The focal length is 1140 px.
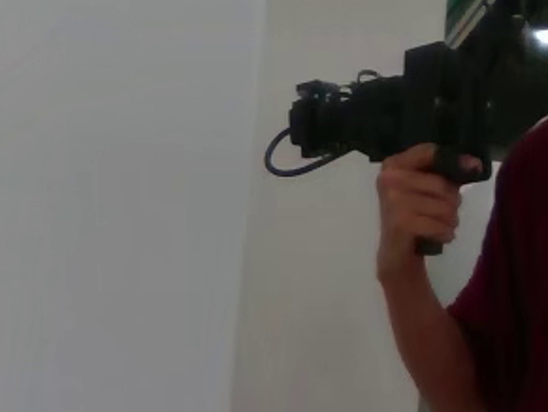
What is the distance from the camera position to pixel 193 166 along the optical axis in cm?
79.7

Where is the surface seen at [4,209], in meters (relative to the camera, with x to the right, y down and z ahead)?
(-0.183, 0.002, 0.770)

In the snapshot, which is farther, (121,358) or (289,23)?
(289,23)

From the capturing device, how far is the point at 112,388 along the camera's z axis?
0.759 metres

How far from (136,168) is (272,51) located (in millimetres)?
1227

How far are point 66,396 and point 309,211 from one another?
1.213 m

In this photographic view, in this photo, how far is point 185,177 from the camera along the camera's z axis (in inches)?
31.30

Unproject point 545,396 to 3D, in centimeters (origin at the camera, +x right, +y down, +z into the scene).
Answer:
(26.4, 18.7, 114.7)

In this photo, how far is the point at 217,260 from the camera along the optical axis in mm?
787

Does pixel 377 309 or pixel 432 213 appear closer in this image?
pixel 432 213

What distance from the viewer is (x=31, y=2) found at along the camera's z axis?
0.802m

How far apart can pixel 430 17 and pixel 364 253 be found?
17.05 inches

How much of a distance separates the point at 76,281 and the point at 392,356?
1210 millimetres

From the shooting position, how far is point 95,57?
801 mm

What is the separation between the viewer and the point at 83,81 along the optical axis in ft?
2.612

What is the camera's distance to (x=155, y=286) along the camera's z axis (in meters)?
0.777

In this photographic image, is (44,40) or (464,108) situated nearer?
(44,40)

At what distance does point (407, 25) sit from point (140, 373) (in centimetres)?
137.9

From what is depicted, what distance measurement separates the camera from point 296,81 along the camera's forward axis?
1986mm

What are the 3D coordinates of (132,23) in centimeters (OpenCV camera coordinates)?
(-9.9, -12.9, 81.1)

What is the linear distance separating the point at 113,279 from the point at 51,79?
14.7 centimetres

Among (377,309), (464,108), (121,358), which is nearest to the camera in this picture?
(121,358)

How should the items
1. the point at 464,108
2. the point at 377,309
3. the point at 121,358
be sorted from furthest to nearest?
the point at 377,309
the point at 464,108
the point at 121,358
